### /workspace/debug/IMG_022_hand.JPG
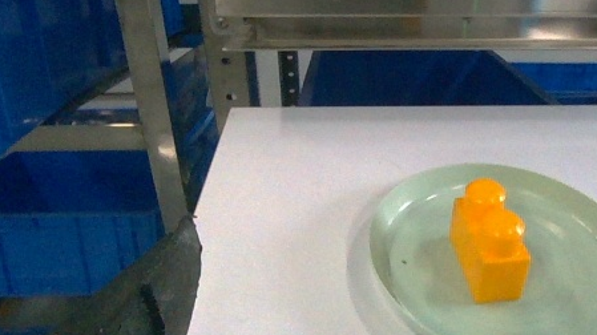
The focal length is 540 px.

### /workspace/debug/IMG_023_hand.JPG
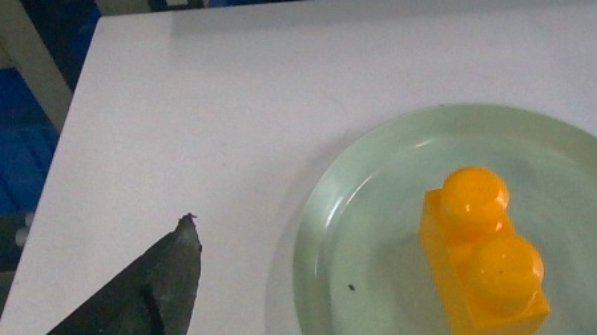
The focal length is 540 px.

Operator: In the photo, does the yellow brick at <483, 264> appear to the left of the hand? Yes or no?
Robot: no
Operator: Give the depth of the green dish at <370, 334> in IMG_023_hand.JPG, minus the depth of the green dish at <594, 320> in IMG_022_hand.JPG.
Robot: -9.6 centimetres
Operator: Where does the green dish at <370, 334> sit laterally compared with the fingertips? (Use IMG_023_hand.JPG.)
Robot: left: 0.7 centimetres
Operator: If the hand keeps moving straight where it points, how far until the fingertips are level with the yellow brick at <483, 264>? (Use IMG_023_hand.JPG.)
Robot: 6.6 centimetres
